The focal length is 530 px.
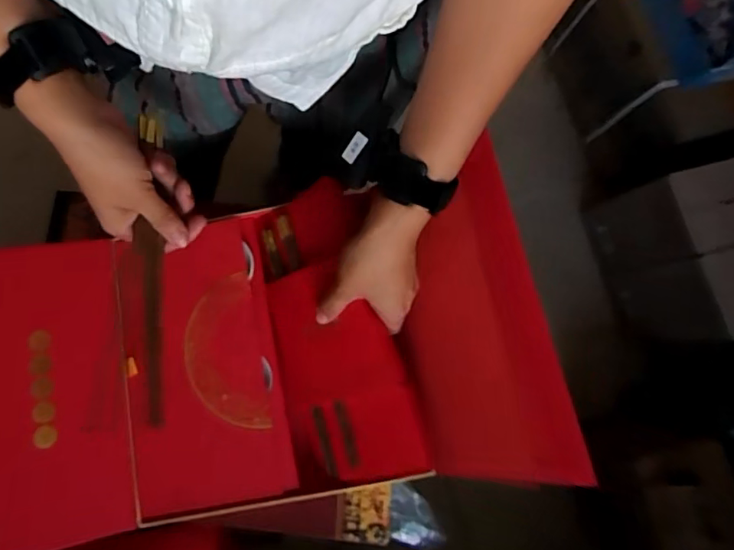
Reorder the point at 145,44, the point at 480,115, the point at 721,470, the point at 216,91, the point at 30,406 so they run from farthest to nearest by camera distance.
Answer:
the point at 721,470 → the point at 30,406 → the point at 216,91 → the point at 480,115 → the point at 145,44

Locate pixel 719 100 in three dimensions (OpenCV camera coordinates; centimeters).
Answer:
(73.6, -38.1, 122.3)

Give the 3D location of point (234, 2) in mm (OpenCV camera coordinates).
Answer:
(-60, -124, 220)

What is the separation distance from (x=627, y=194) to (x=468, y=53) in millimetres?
1079

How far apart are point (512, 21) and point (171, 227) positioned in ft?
0.92

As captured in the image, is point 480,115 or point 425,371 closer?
point 480,115

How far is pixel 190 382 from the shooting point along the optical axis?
526 mm

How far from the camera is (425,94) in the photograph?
14.65 inches

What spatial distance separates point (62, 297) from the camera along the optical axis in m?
0.50

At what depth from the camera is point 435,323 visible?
1.576 ft

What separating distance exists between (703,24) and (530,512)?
1096 millimetres

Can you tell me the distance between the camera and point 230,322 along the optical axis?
535mm

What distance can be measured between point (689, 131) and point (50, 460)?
4.304 ft

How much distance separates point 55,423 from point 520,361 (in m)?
0.42

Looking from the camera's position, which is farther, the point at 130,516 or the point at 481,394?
the point at 130,516

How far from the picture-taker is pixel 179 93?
1.503 ft

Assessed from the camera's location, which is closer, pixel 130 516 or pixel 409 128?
pixel 409 128

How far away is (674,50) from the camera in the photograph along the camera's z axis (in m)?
1.08

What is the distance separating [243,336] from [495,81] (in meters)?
0.34

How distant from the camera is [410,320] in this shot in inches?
19.60

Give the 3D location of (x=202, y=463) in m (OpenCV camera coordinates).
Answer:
(-0.166, 0.184, 0.523)

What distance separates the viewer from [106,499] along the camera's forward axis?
49.3 cm

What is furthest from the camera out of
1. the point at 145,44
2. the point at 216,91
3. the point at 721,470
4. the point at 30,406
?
the point at 721,470
